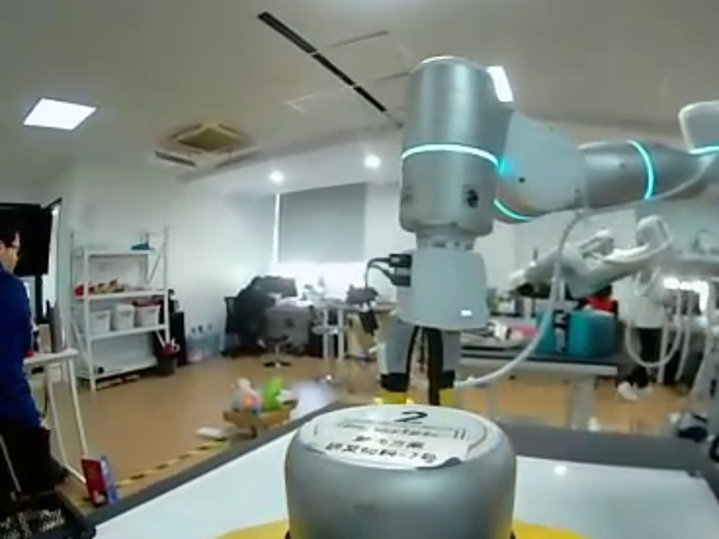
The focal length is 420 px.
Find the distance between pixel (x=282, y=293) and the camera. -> 220.8 inches
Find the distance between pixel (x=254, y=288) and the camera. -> 219.0 inches
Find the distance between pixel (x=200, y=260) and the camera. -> 207.7 inches
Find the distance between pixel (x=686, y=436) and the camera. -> 59.5 inches
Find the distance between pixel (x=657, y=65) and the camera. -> 82.7 inches
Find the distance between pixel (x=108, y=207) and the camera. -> 168.2 inches
